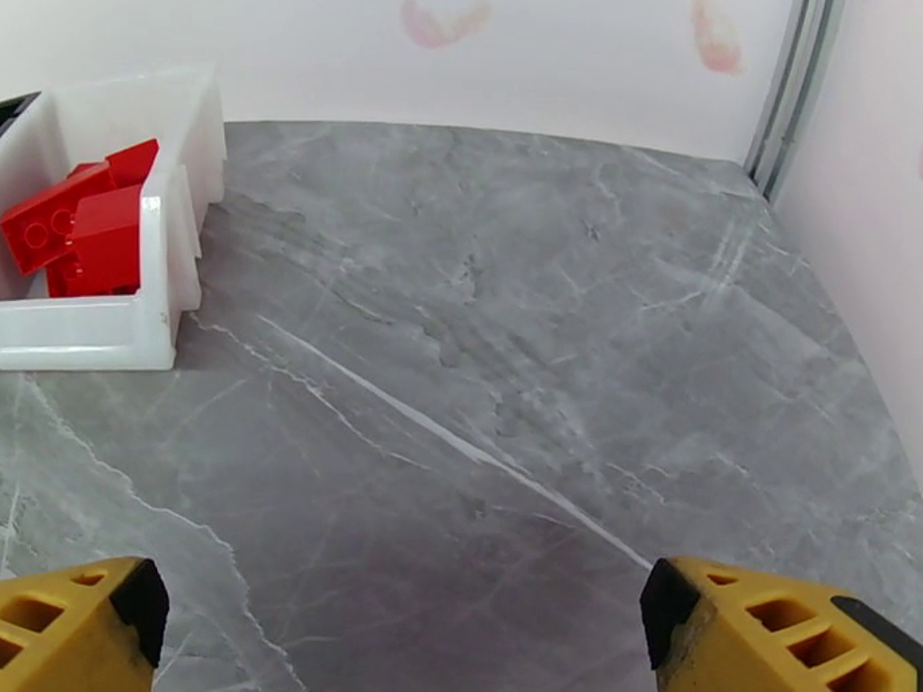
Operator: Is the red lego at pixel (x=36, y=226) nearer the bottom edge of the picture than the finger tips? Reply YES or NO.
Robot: NO.
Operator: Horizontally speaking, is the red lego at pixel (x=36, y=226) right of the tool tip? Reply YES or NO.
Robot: NO.
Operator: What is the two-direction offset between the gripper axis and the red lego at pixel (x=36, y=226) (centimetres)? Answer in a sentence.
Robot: In the gripper frame, pointing the fingers straight at the red lego at pixel (x=36, y=226) calls for a shift of 17.6 centimetres to the left and 2.1 centimetres up.
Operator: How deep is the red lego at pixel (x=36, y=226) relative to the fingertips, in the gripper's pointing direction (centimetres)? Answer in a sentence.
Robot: Counting only the direction the gripper points, the red lego at pixel (x=36, y=226) is ahead of the jaw tips by 16.4 centimetres.
